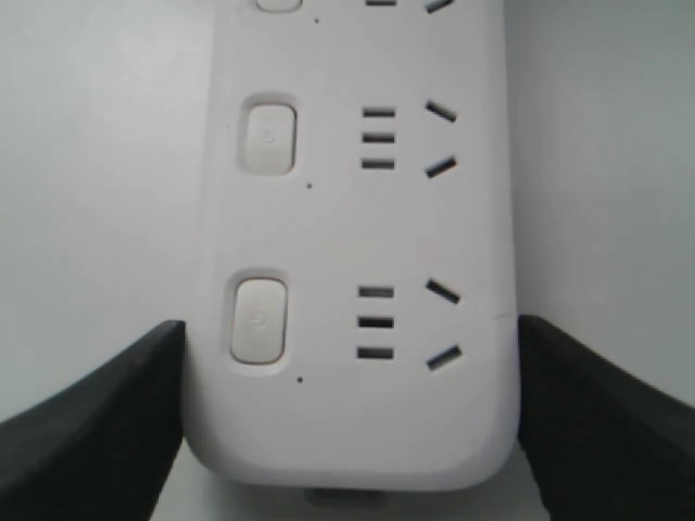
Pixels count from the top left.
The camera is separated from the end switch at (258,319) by 10.2 cm.
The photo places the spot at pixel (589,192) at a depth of 14.7 cm.
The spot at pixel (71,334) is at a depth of 14.1 cm.
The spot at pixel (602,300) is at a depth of 14.0 cm.
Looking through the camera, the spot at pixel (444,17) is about 11.6 cm away.
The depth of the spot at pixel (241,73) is 11.5 cm.
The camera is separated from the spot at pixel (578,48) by 15.7 cm.
